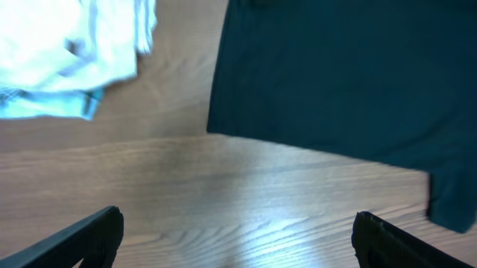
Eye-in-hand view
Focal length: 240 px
left/right shift for the black garment seen at (345,80)	6.8 inches right.
gripper advance to level with the black garment seen at (345,80)	12.7 inches.
